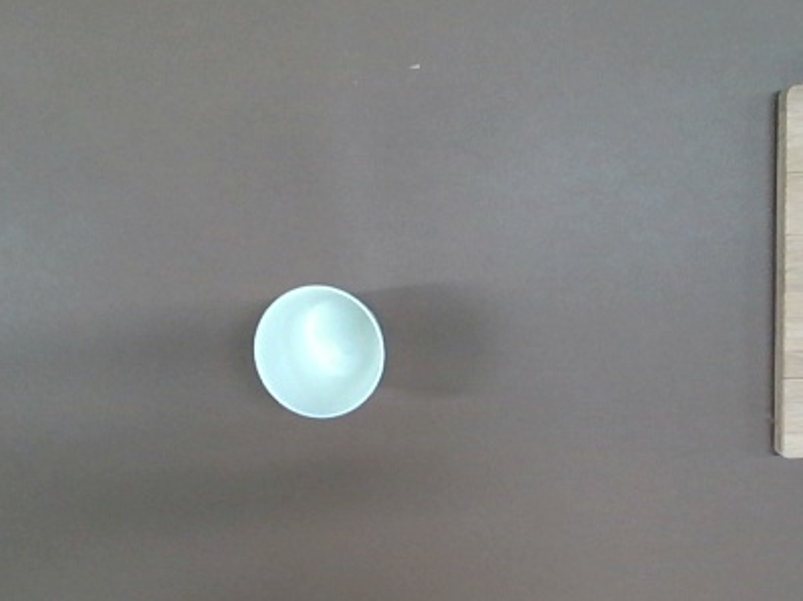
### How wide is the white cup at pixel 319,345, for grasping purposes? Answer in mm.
80 millimeters

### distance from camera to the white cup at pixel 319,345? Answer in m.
0.511 meters

